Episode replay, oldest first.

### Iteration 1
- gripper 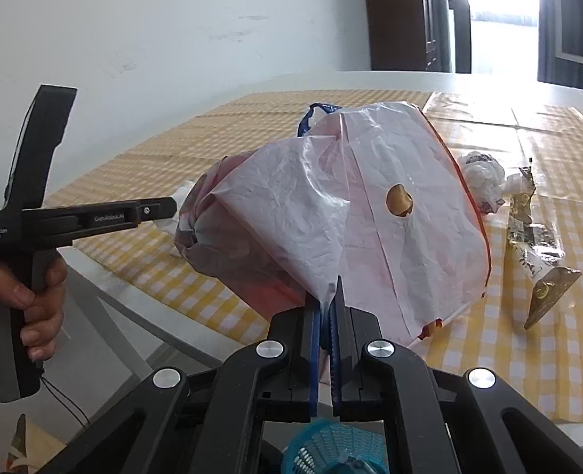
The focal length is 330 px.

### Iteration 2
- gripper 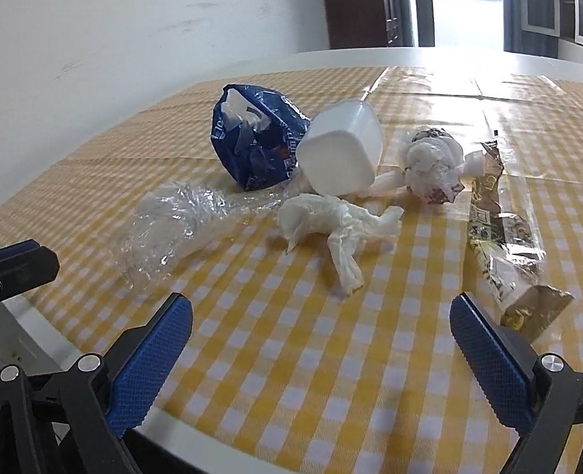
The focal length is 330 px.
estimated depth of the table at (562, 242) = 17 cm
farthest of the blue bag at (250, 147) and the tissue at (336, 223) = The blue bag
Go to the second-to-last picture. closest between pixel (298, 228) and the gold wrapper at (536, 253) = Pixel (298, 228)
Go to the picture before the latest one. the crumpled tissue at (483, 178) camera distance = 26 cm
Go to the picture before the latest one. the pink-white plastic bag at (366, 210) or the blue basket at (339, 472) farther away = The blue basket
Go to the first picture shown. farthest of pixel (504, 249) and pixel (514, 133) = Pixel (514, 133)
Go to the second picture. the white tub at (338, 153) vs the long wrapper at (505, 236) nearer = The long wrapper
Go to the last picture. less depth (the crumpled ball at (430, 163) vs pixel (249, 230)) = The crumpled ball at (430, 163)
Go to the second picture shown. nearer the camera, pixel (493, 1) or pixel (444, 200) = Pixel (444, 200)
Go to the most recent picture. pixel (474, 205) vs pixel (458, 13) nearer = Pixel (474, 205)
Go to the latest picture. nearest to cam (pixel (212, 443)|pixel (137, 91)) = Pixel (212, 443)
